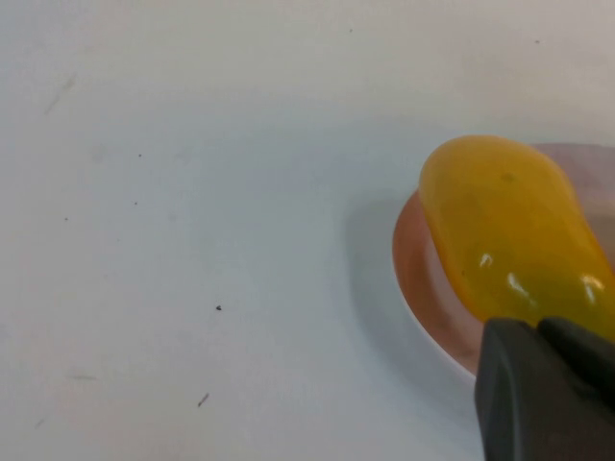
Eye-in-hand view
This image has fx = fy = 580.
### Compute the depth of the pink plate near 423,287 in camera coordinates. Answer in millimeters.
approx. 279 millimeters

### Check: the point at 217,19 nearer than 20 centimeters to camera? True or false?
false

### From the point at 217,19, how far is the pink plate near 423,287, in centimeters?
approx. 37.6 centimeters

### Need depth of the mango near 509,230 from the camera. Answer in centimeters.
approx. 22.3 centimeters

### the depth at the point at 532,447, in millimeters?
approx. 68 millimeters

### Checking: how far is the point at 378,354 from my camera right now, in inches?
approx. 10.1 inches

